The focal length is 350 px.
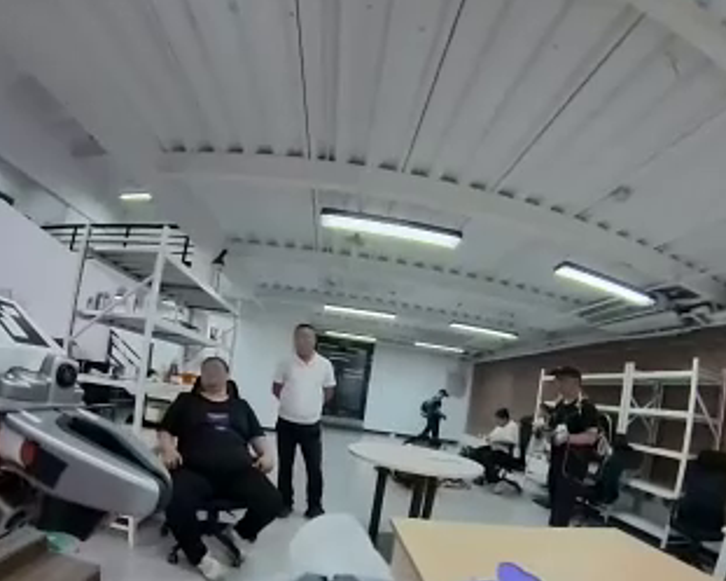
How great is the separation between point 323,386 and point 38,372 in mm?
2891

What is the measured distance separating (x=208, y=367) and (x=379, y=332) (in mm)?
4269

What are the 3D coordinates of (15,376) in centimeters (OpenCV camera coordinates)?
(-21.7, 3.8, 15.6)

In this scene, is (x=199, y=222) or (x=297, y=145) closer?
(x=297, y=145)

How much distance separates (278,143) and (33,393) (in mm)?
2916

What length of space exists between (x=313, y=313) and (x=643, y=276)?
16.314 feet

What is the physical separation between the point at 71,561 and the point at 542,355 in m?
7.223

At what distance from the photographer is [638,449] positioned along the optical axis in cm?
340.7

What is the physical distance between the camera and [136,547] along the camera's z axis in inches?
60.30

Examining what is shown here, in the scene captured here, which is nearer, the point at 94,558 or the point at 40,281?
the point at 94,558

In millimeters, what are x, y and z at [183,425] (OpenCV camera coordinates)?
(-1148, 811, 1928)

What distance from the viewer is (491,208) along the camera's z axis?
117.30 inches

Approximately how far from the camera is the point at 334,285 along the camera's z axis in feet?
19.321

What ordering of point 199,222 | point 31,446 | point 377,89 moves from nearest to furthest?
1. point 31,446
2. point 377,89
3. point 199,222

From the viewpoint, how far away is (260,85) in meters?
2.188

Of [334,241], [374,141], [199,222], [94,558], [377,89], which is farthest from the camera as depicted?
[334,241]

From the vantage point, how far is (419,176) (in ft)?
9.763

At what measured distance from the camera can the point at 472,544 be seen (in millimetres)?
873

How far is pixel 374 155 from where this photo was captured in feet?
9.219

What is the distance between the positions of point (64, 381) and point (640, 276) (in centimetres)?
492.8

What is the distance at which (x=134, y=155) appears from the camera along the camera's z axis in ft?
8.123

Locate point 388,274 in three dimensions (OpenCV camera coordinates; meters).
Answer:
(0.349, -0.228, 4.906)
